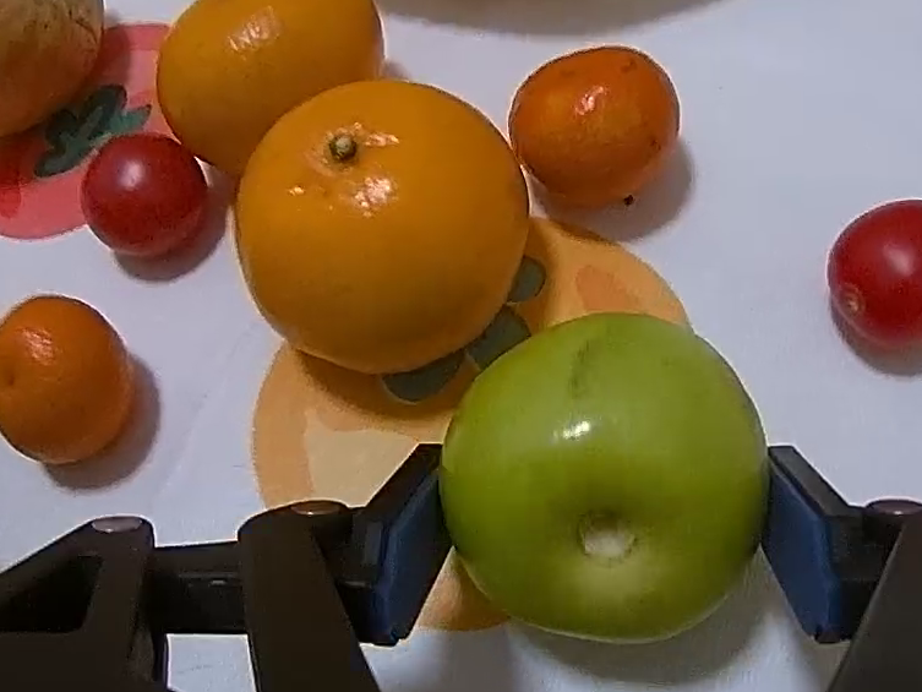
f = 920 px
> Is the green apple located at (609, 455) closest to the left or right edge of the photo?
Right.
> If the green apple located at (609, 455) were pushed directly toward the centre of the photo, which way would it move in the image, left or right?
Left.
